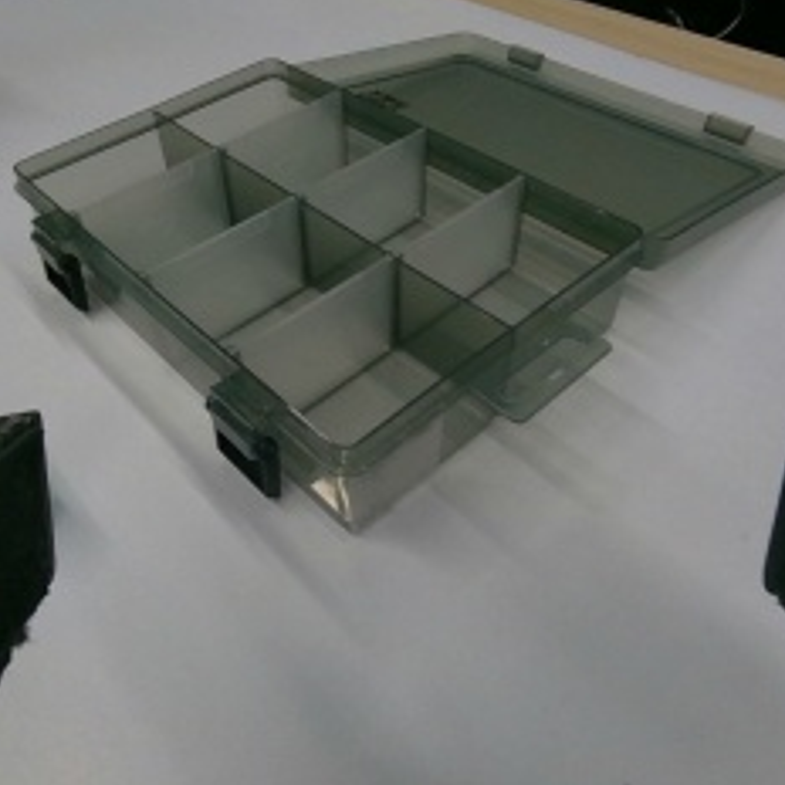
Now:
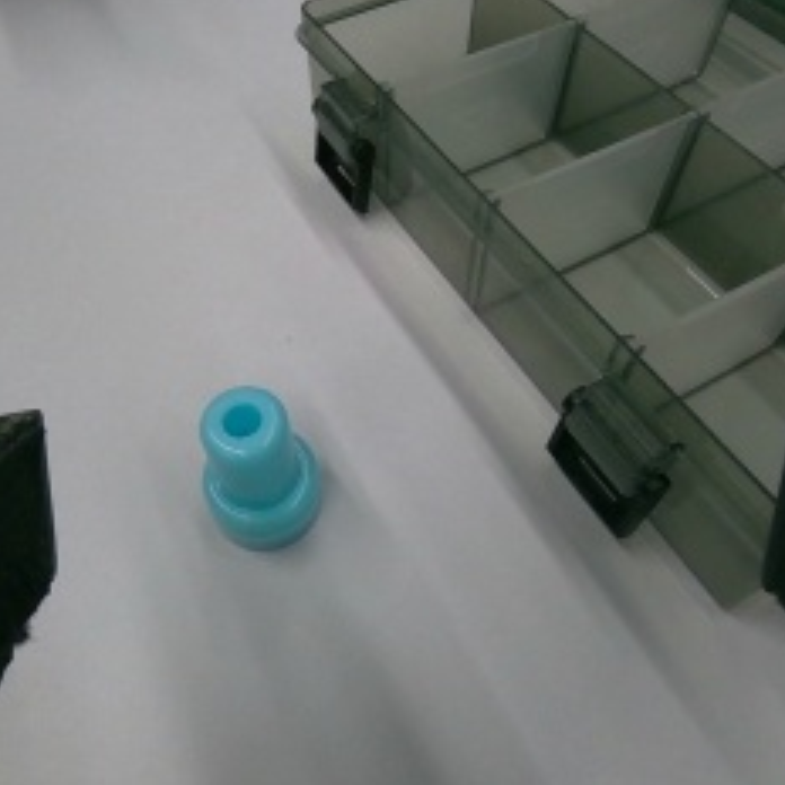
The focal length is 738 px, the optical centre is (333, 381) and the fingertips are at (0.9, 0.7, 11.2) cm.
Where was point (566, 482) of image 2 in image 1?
[234, 469]
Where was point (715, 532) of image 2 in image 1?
[311, 466]
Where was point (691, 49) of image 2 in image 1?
[330, 157]
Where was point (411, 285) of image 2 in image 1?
[125, 357]
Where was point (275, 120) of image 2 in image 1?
[18, 256]
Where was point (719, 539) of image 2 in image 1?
[317, 474]
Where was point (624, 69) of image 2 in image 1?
[251, 175]
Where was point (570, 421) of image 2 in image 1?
[214, 419]
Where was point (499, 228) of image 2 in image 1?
[149, 295]
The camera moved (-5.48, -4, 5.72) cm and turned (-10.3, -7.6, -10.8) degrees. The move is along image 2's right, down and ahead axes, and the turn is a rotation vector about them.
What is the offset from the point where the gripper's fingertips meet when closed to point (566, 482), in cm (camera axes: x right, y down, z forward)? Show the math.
Match in image 1: (234, 469)
Lens distortion: small
Without the rotation = (234, 469) rotated by (10.3, 7.6, 10.8) degrees = (330, 326)
Parallax in x = 330 − 566 = -236 px
Pixels from centre = 330 − 333 = -3 px
Depth = (focal length × move right − pixels from centre × move ahead) / parallax = (738 × (-5.48) − (-3) × 5.72) / (-236) = (-4044.24 − (-17.16)) / (-236) = -4027.08 / (-236) = 17.1 cm
Right of the camera = (x − centre x) × depth / focal length = (566 − 333) × 17.1 / 738 = 5.4 cm
Down from the camera = (y − centre y) × depth / focal length = (482 − 381) × 17.1 / 738 = 2.3 cm
Offset = (right, down, depth) − fingertips = (5.4, 2.3, 17.1) − (0.9, 0.7, 11.2) = (4.5, 1.6, 5.9) cm
Between the fingers? no
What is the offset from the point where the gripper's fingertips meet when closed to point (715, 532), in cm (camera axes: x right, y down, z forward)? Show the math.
Match in image 1: (311, 466)
Lens distortion: small
Without the rotation = (311, 466) rotated by (10.3, 7.6, 10.8) degrees = (406, 337)
Parallax in x = 406 − 715 = -309 px
Pixels from centre = 406 − 333 = 73 px
Depth = (focal length × move right − pixels from centre × move ahead) / parallax = (738 × (-5.48) − 73 × 5.72) / (-309) = (-4044.24 − 417.56) / (-309) = -4461.8 / (-309) = 14.4 cm
Right of the camera = (x − centre x) × depth / focal length = (715 − 333) × 14.4 / 738 = 7.5 cm
Down from the camera = (y − centre y) × depth / focal length = (532 − 381) × 14.4 / 738 = 2.9 cm
Offset = (right, down, depth) − fingertips = (7.5, 2.9, 14.4) − (0.9, 0.7, 11.2) = (6.6, 2.2, 3.2) cm
Between the fingers? no
